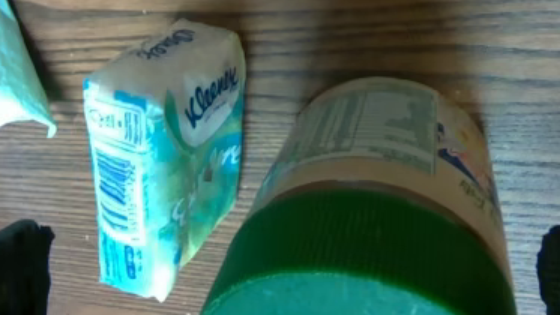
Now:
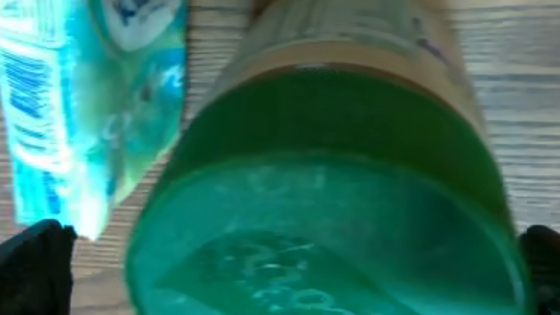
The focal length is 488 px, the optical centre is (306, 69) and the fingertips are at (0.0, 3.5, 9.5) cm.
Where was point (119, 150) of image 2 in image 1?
[185, 226]
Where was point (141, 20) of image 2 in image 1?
[206, 119]
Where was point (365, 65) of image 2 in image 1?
[388, 182]
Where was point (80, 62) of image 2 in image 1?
[157, 162]
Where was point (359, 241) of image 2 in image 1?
out of view
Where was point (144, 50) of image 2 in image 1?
[208, 141]
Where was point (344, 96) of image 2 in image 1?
[368, 217]
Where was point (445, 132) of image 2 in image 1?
[451, 250]
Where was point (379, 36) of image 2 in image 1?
[403, 150]
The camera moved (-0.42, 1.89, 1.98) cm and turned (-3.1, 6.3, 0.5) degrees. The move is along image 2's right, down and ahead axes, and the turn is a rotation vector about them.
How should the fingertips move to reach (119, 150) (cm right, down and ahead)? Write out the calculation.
Same point in image 1: (185, 226)
Lens distortion: small
With the camera's turn undone = (185, 226) rotated by (3.1, -6.3, -0.5) degrees = (130, 203)
Shift in y = 203 - 150 = 53 px
Pixels from centre = 203 - 69 = 134 px
Depth = (focal length × move down - pixels from centre × move ahead) / shift = (488 × 1.89 - 134 × 1.98) / 53 = (922.32 - 265.32) / 53 = 657 / 53 = 12.4 cm
Right of the camera = (x - centre x) × depth / focal length = (119 - 306) × 12.4 / 488 = -4.8 cm
Down from the camera = (y - centre y) × depth / focal length = (150 - 69) × 12.4 / 488 = 2.1 cm
From the fingertips = (right, down, depth) - fingertips = (-4.8, 2.1, 12.4) - (0.0, 3.5, 9.5) = (-4.8, -1.4, 2.9) cm
Would closing now pinch that exact spot? no
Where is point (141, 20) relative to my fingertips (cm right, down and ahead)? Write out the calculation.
Same point in image 1: (206, 119)
Lens distortion: small
With the camera's turn undone = (206, 119) rotated by (3.1, -6.3, -0.5) degrees = (149, 95)
Shift in y = 95 - 20 = 75 px
Pixels from centre = 95 - 69 = 26 px
Depth = (focal length × move down - pixels from centre × move ahead) / shift = (488 × 1.89 - 26 × 1.98) / 75 = (922.32 - 51.48) / 75 = 870.84 / 75 = 11.6 cm
Right of the camera = (x - centre x) × depth / focal length = (141 - 306) × 11.6 / 488 = -3.9 cm
Down from the camera = (y - centre y) × depth / focal length = (20 - 69) × 11.6 / 488 = -1.2 cm
From the fingertips = (right, down, depth) - fingertips = (-3.9, -1.2, 11.6) - (0.0, 3.5, 9.5) = (-3.9, -4.7, 2.1) cm
Would closing now pinch that exact spot? no
